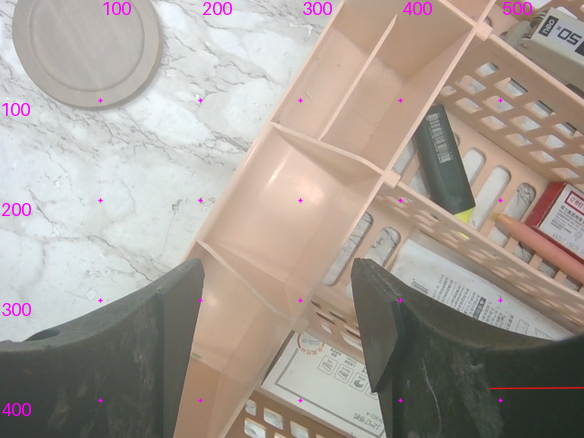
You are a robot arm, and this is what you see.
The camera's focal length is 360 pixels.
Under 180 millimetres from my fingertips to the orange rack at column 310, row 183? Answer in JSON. {"answer": true}
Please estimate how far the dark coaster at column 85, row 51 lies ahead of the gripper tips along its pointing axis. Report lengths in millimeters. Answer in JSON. {"answer_mm": 146}
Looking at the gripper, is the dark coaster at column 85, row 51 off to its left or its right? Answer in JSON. {"answer": "left"}
